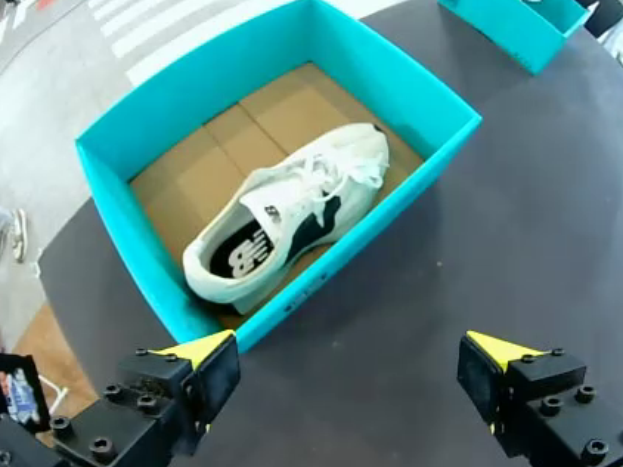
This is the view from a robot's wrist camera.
Q1. Measured from the camera, is the spot at pixel (607, 207) farther than the spot at pixel (154, 30)?
1) No
2) Yes
A1. 1)

Q2. Let me know whether the spot at pixel (487, 441) is farther from the camera than 26 inches.
1) No
2) Yes
A2. 1)

Q3. Is it the case that the spot at pixel (251, 70) is closer to the camera than the spot at pixel (420, 74)?
1) Yes
2) No
A3. 2)

Q4. The spot at pixel (192, 34) vs the spot at pixel (353, 337), which is nearer the lens?
1) the spot at pixel (192, 34)
2) the spot at pixel (353, 337)
A4. 2)

Q5. Not the pixel distance, the real one: how far is the spot at pixel (420, 74) from the spot at pixel (154, 30)?
1) 83.7 inches
2) 184.5 inches
3) 56.4 inches
4) 124.3 inches
A5. 1)

